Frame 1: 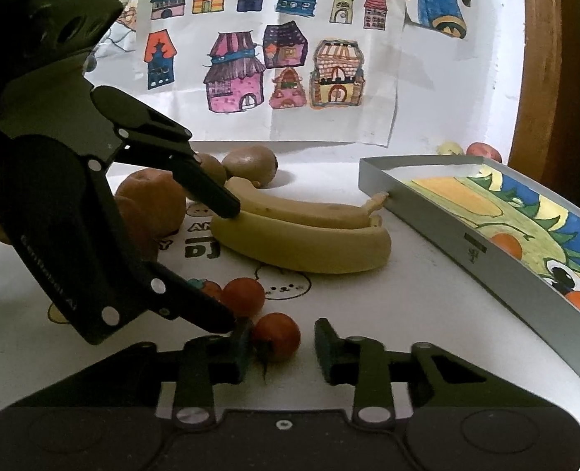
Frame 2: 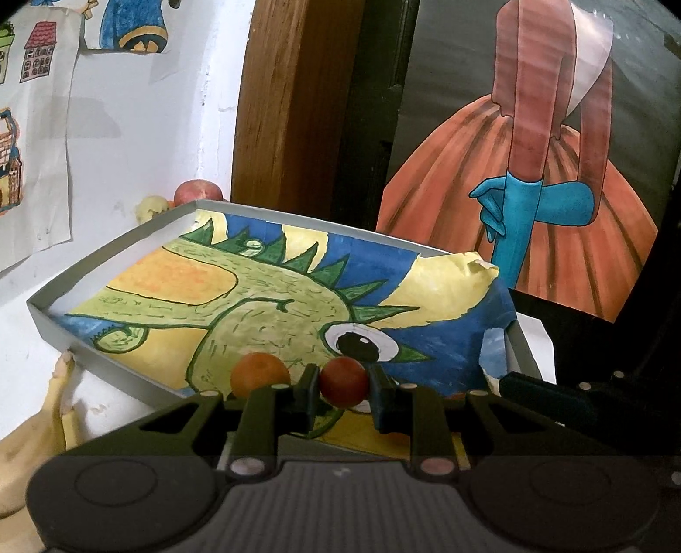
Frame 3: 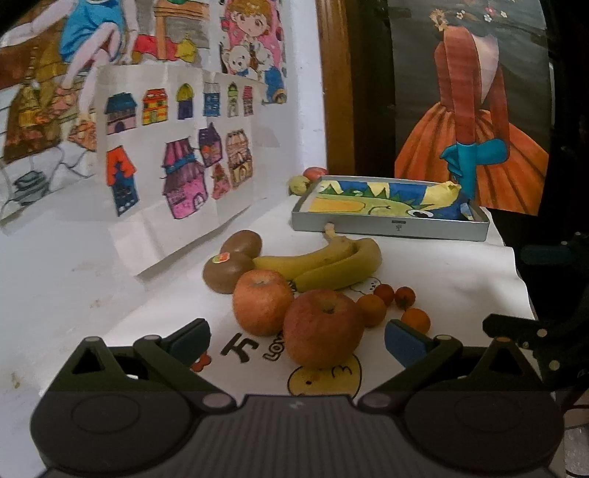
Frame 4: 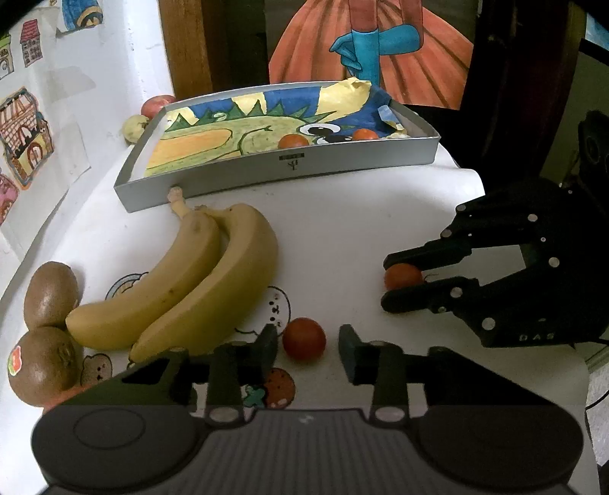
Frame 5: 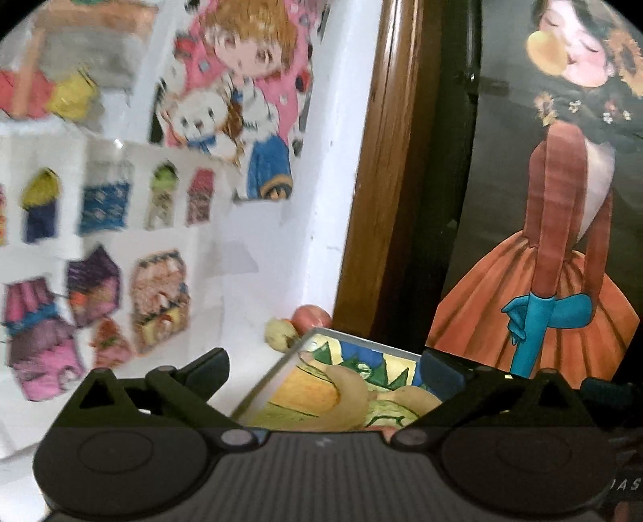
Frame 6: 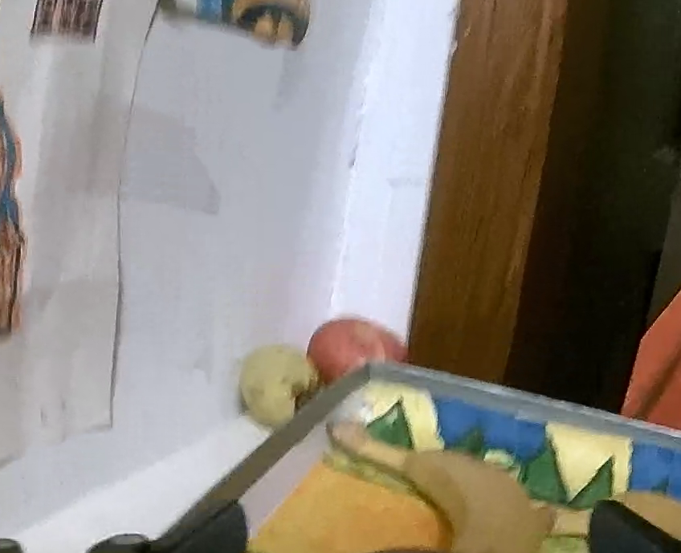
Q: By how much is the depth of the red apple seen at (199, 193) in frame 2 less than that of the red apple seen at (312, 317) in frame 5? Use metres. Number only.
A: 0.125
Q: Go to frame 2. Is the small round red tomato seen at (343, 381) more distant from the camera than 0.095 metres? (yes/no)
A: Yes.
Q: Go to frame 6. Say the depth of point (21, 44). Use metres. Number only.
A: 0.199
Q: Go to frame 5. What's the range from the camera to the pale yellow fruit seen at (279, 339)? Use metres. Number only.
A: 0.450
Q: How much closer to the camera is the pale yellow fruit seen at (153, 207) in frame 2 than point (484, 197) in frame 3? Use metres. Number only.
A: 0.452
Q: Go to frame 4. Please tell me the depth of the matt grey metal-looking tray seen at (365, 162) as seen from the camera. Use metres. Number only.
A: 0.274
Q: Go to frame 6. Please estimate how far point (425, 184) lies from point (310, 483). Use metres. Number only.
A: 0.238
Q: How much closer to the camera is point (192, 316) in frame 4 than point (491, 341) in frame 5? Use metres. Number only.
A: 0.494
